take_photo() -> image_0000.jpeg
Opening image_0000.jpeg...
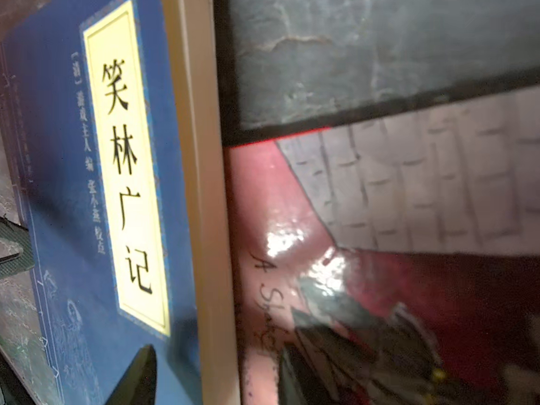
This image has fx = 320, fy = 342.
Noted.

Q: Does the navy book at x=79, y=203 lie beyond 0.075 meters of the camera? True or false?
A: True.
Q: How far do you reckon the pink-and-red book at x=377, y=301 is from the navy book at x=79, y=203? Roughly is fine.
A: 0.11 meters.
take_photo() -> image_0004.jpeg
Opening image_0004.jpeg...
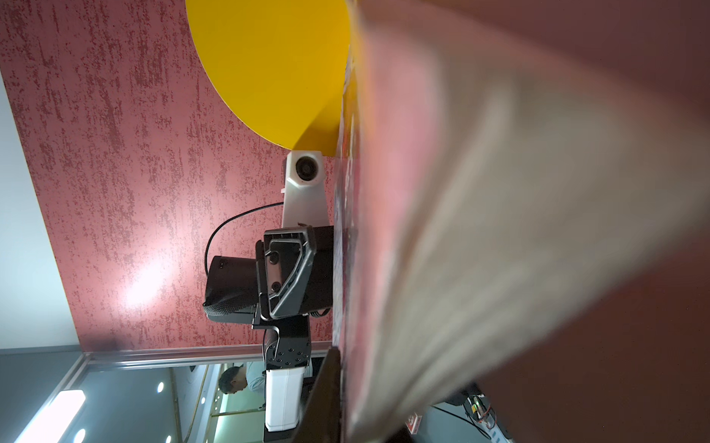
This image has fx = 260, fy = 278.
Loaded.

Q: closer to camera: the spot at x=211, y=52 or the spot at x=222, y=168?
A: The spot at x=211, y=52.
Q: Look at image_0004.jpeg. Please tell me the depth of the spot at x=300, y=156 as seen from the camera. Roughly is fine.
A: 0.24 meters.
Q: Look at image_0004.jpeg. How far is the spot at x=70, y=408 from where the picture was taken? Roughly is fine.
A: 0.56 meters.
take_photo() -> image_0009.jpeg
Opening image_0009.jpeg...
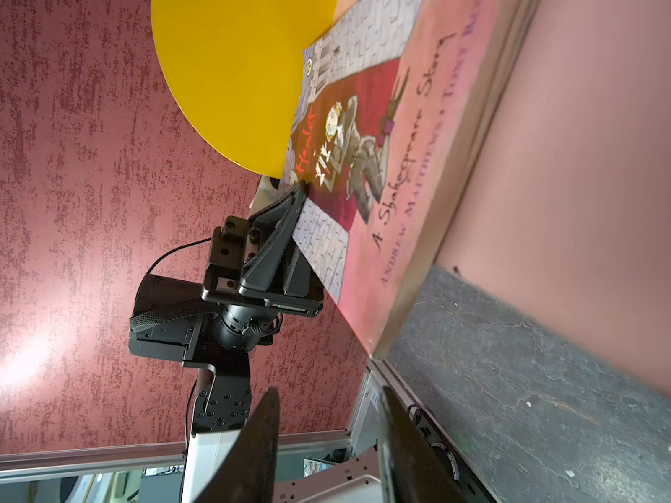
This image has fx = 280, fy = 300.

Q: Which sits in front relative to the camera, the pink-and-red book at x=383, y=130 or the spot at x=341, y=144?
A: The pink-and-red book at x=383, y=130.
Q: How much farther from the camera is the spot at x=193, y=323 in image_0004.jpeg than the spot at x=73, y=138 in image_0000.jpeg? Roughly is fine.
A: 0.61 meters.
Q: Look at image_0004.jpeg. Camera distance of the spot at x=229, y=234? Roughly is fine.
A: 0.63 meters.
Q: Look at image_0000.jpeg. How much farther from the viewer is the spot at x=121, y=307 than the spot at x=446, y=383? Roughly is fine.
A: 0.03 meters.
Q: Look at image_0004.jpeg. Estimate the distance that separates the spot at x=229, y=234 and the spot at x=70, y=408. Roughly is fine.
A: 0.48 meters.
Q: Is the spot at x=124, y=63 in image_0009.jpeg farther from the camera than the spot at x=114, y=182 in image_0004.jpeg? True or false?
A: False.
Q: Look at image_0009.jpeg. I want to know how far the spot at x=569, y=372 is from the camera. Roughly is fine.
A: 0.41 meters.
